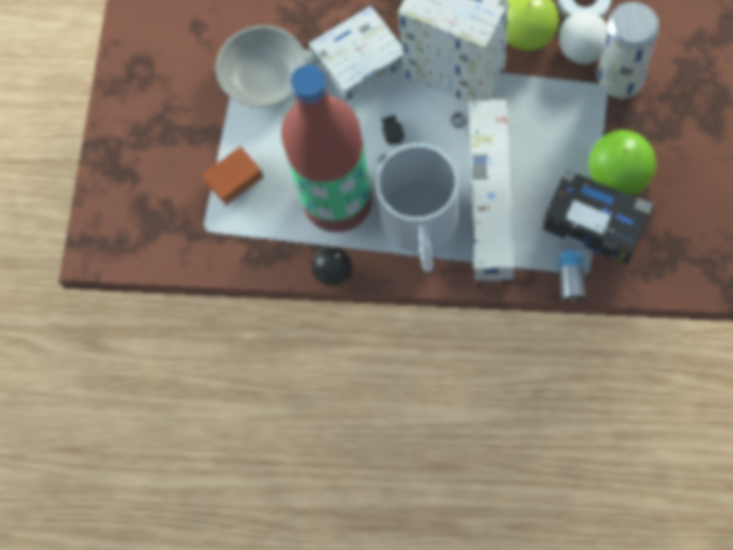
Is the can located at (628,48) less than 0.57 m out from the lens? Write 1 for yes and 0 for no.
0
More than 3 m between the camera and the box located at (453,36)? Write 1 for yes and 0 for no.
0
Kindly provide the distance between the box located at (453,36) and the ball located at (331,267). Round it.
About 0.3 m
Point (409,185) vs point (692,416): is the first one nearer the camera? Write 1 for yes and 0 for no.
1
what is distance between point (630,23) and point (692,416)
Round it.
About 1.0 m
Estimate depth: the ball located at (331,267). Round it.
About 1.4 m
